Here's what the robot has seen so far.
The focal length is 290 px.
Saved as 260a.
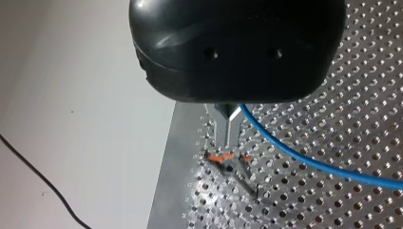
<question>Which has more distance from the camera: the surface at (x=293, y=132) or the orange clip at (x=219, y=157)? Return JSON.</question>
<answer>{"result": "surface at (x=293, y=132)"}</answer>
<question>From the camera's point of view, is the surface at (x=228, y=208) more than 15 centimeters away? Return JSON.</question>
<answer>{"result": true}</answer>
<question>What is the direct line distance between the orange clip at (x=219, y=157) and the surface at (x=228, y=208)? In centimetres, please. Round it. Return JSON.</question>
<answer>{"result_cm": 16}</answer>
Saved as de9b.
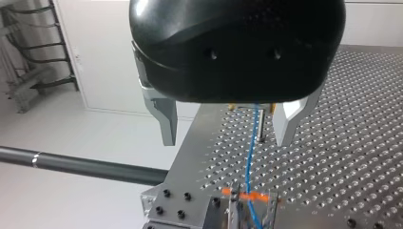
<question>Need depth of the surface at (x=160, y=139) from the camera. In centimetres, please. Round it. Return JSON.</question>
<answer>{"result_cm": 160}</answer>
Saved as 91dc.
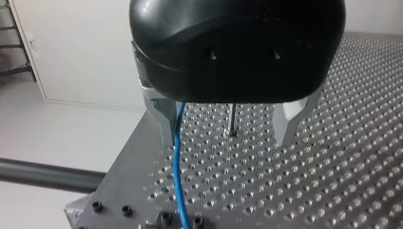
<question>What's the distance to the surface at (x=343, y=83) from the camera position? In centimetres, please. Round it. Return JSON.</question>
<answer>{"result_cm": 52}</answer>
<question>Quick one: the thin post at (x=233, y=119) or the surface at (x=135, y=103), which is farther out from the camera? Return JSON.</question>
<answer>{"result": "surface at (x=135, y=103)"}</answer>
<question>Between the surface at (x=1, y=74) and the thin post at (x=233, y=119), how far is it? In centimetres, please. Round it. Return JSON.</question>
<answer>{"result_cm": 188}</answer>
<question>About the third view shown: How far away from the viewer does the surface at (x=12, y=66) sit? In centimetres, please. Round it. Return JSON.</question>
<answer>{"result_cm": 180}</answer>
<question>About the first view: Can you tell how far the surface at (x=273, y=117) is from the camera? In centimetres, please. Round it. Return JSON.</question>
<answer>{"result_cm": 40}</answer>
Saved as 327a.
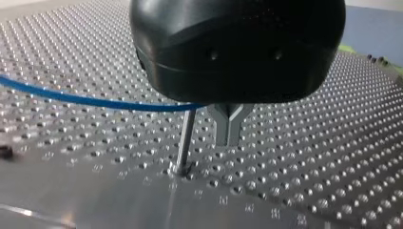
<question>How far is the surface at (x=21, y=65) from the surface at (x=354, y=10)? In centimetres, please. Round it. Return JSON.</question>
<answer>{"result_cm": 106}</answer>
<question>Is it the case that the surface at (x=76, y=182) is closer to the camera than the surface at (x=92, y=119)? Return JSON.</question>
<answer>{"result": true}</answer>
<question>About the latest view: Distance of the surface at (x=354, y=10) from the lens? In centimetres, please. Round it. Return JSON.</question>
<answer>{"result_cm": 103}</answer>
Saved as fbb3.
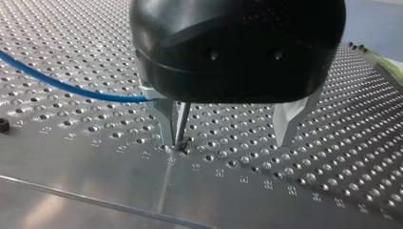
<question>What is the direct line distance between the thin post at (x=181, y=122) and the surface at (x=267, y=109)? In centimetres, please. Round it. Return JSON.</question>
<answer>{"result_cm": 14}</answer>
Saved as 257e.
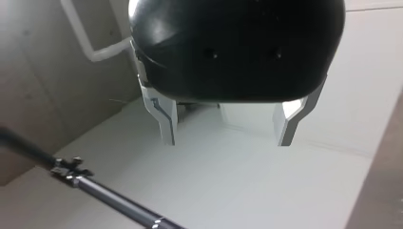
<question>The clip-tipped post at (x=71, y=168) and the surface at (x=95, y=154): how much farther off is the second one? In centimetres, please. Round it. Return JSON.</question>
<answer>{"result_cm": 132}</answer>
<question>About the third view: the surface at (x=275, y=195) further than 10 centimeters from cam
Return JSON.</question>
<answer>{"result": true}</answer>
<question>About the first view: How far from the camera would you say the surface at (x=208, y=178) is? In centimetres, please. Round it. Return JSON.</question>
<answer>{"result_cm": 39}</answer>
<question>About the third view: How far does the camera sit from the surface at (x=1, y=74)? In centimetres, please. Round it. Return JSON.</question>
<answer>{"result_cm": 175}</answer>
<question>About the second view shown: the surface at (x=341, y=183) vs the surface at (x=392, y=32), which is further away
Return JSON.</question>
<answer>{"result": "surface at (x=392, y=32)"}</answer>
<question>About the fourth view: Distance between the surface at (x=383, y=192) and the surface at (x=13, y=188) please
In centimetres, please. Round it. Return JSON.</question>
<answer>{"result_cm": 31}</answer>
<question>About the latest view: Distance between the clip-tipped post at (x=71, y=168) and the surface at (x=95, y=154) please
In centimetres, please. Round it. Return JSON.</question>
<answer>{"result_cm": 140}</answer>
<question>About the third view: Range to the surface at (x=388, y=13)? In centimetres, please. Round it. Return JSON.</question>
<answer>{"result_cm": 105}</answer>
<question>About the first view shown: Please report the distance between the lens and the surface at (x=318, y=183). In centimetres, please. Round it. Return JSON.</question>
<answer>{"result_cm": 35}</answer>
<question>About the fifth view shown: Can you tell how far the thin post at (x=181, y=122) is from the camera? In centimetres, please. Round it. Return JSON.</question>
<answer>{"result_cm": 24}</answer>
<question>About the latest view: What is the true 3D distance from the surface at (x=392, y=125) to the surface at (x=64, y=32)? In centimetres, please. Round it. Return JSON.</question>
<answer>{"result_cm": 204}</answer>
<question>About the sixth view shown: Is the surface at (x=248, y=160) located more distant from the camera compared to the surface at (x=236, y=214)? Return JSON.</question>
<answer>{"result": true}</answer>
